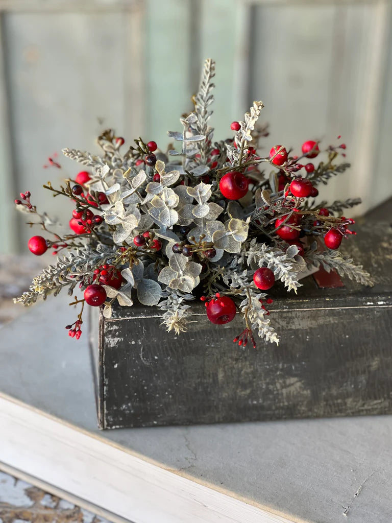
Q: need width of the small red berry sprig at (x=78, y=323)
[a] 2.8 centimeters
[b] 6.0 centimeters
[c] 13.2 centimeters
[d] 1.3 centimeters
A: [d] 1.3 centimeters
Q: Before I pick it up, is the cluster of red berries at (x=84, y=220) wider than 4 centimeters?
[a] Yes
[b] No
A: [b] No
Q: What's the 3D distance the cluster of red berries at (x=84, y=220) to the small red berry sprig at (x=78, y=323)?
[a] 5.7 centimeters
[b] 8.5 centimeters
[c] 3.9 centimeters
A: [b] 8.5 centimeters
Q: What's the range from the camera to the cluster of red berries at (x=84, y=220)?
[a] 64.4 centimeters
[b] 292.9 centimeters
[c] 106.7 centimeters
[d] 176.8 centimeters
A: [a] 64.4 centimeters
